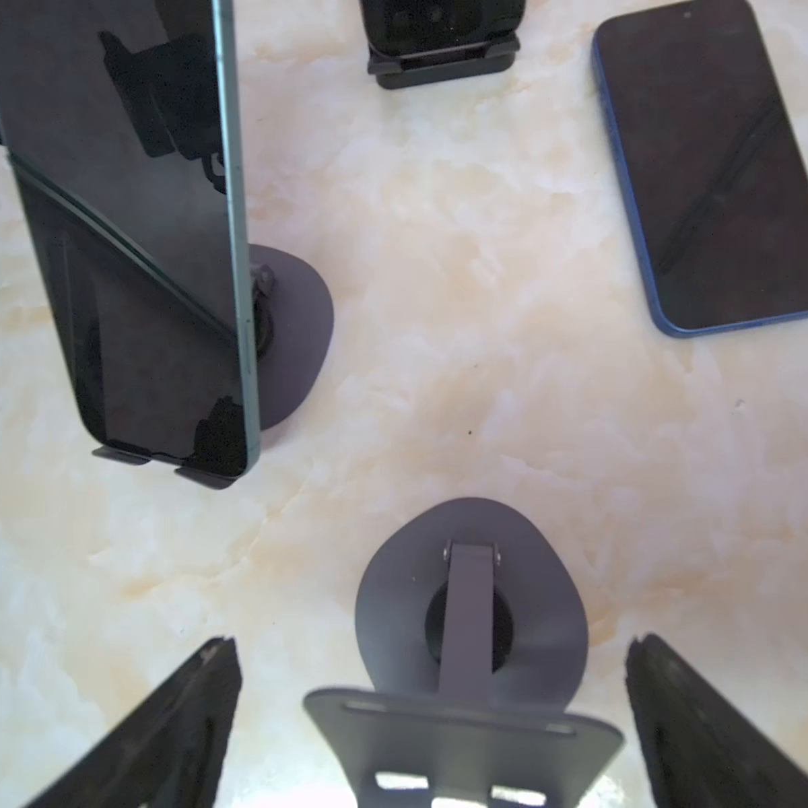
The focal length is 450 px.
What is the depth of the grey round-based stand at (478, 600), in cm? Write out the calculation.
Physical span: about 8.5 cm
Edge pixels: (359, 587), (584, 613)
Span in pixels = sqrt((584 - 359)^2 + (613 - 587)^2) = 226 px
Distance from the camera = focal length * physical span / span in pixels = 450 * 8.5 / 226 = 16.9 cm
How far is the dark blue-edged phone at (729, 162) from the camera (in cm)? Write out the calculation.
Physical span: about 7.4 cm
Edge pixels: (622, 188), (797, 146)
Span in pixels = sqrt((797 - 622)^2 + (188 - 146)^2) = 180 px
Distance from the camera = focal length * physical span / span in pixels = 450 * 7.4 / 180 = 18.5 cm
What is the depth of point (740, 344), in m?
0.184
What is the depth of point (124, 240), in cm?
13.6
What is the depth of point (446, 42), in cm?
20.6
